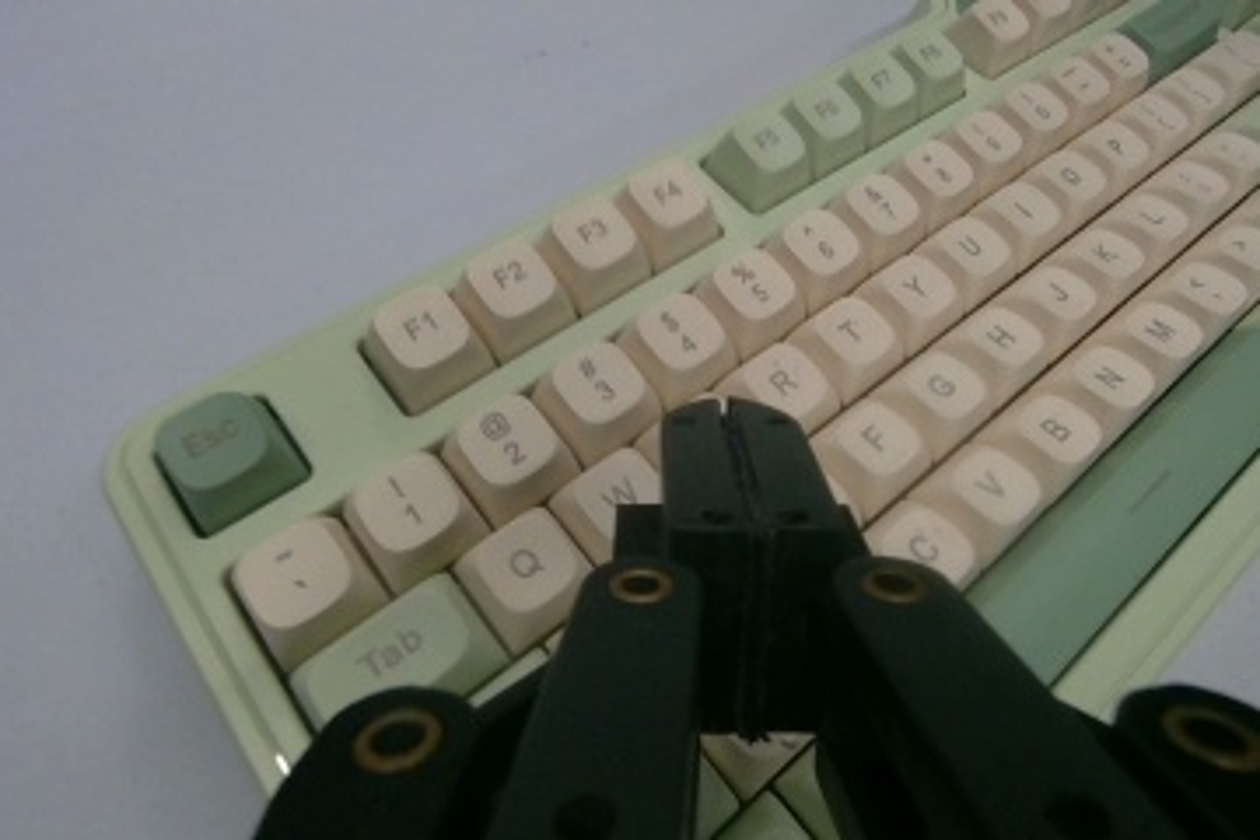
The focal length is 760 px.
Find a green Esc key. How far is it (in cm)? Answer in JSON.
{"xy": [229, 460], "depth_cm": 11.9}
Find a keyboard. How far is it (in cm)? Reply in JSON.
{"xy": [1013, 253], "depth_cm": 16.2}
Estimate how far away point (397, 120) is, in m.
0.224
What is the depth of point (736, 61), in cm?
24.6
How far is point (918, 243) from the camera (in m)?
0.166
